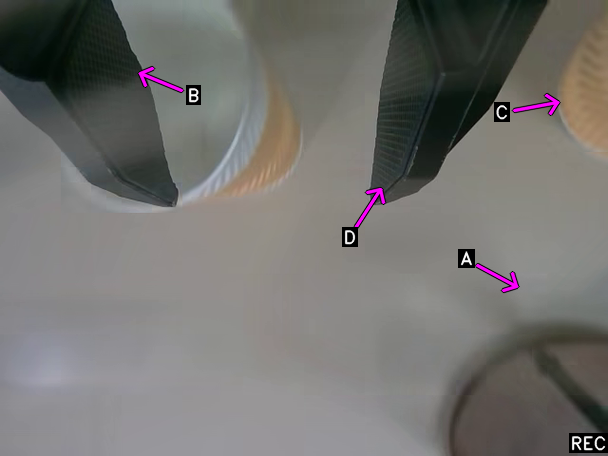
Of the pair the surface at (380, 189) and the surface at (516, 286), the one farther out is the surface at (516, 286).
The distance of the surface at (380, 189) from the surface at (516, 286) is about 110mm.
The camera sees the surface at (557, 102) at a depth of 149mm.
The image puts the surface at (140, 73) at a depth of 83mm.
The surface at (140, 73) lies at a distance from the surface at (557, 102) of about 154mm.
